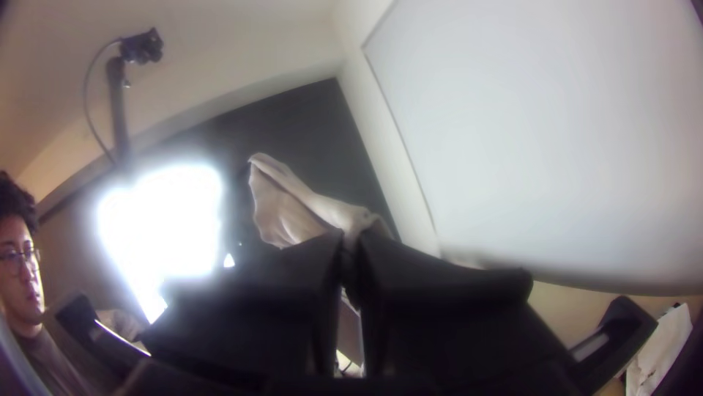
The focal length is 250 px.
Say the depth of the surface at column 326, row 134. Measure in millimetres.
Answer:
1972 mm
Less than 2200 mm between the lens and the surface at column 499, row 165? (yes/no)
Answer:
yes
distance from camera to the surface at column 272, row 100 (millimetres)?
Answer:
1847 mm
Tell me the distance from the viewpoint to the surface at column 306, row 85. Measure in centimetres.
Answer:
194.4 cm
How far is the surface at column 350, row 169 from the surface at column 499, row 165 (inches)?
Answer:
50.5 in
